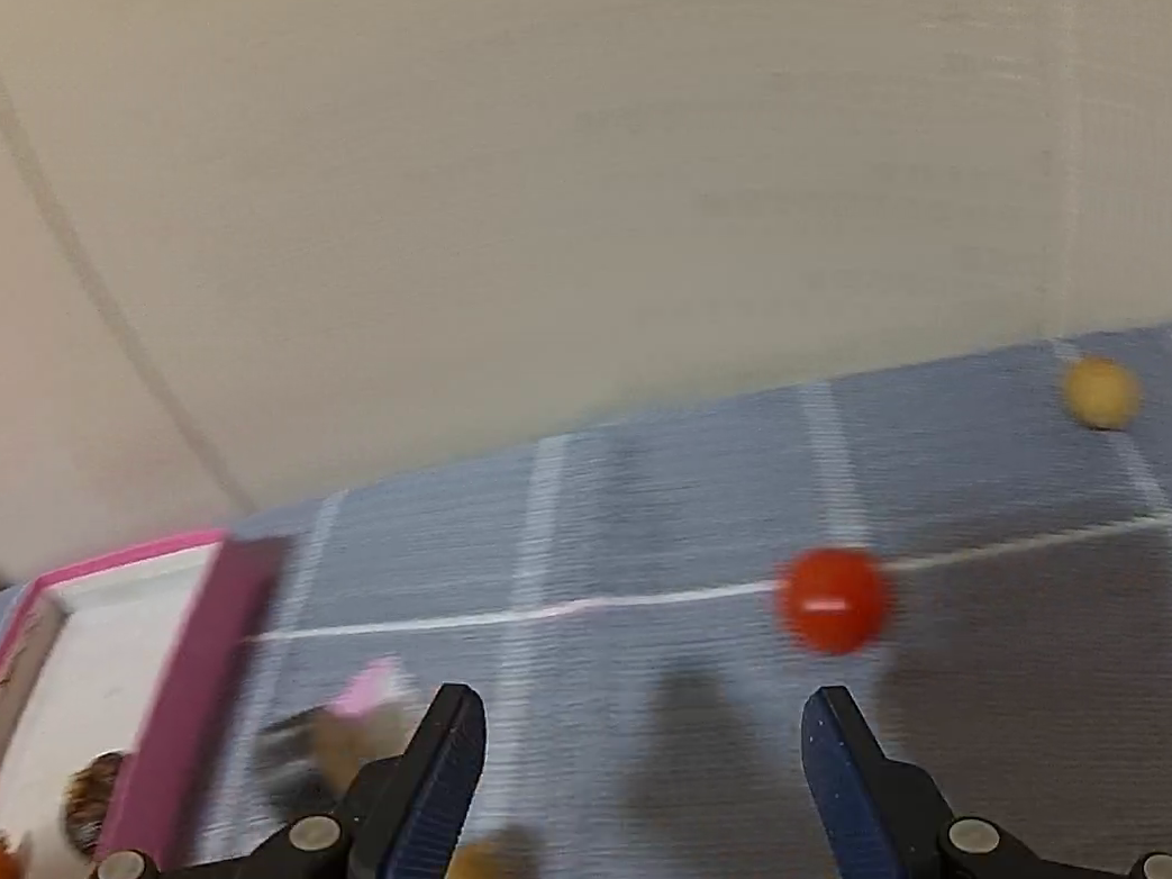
Would a person facing the camera see the small yellow fruit near <1098, 389> to the right of the cherry tomato near <829, 592>?
No

Placing cropped thumbnails of the cherry tomato near <829, 592> and the small yellow fruit near <1098, 389> side by side in their original left-to-right order, which would be at the left end, the cherry tomato near <829, 592> or the small yellow fruit near <1098, 389>?
The cherry tomato

If the screen darkens row by row starting at the bottom, which of the cherry tomato near <829, 592> or the small yellow fruit near <1098, 389> goes dark first?
The cherry tomato

